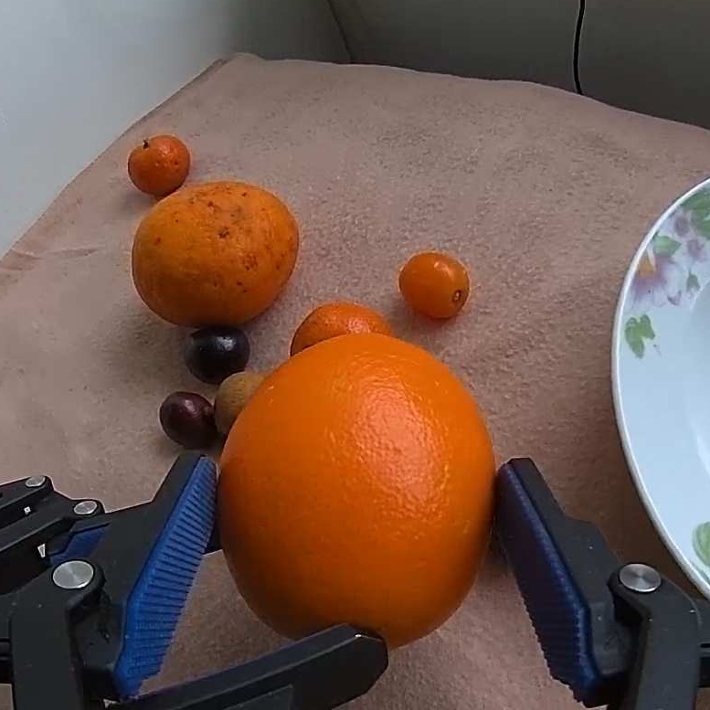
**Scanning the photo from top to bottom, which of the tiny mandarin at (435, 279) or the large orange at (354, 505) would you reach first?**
the tiny mandarin

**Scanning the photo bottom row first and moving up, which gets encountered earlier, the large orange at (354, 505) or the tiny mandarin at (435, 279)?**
the large orange

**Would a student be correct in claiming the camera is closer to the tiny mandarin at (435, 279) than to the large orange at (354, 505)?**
no

